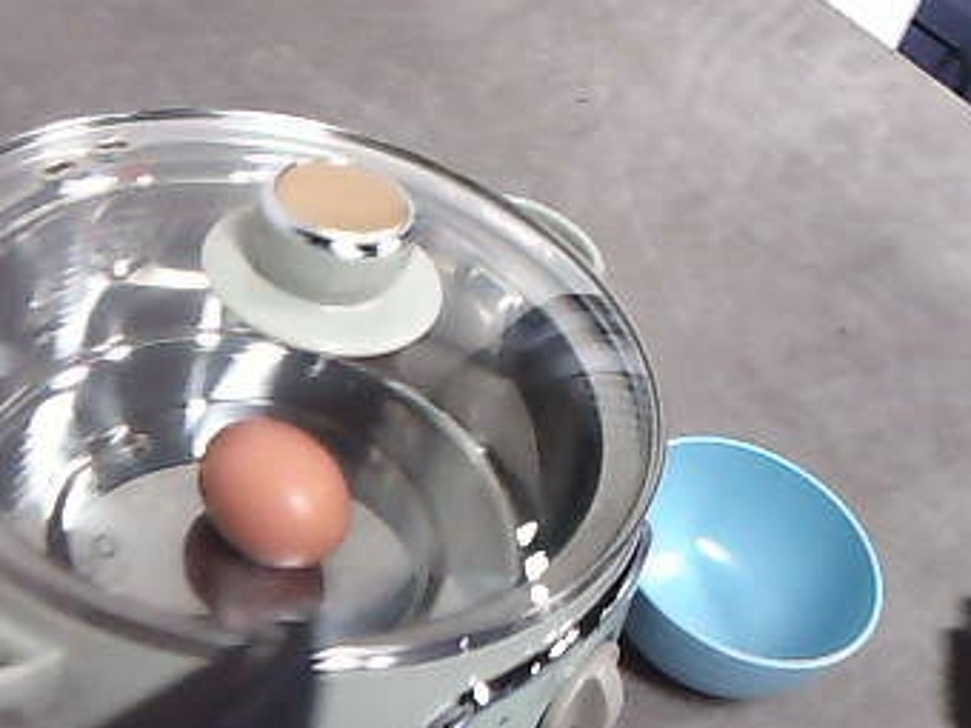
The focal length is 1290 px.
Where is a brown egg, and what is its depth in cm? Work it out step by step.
Location: (269, 483)
Edge pixels: (217, 433), (332, 549)
Apparent span = √((332 - 217)² + (549 - 433)²) = 163 px
True span ≈ 5.4 cm
Depth = focal length × true span / apparent span = 1290 × 5.4 / 163 = 42.7 cm
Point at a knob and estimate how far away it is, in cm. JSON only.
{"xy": [581, 712], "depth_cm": 40.2}
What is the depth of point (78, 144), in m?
0.430
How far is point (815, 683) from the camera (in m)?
0.558
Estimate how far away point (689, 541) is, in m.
0.569
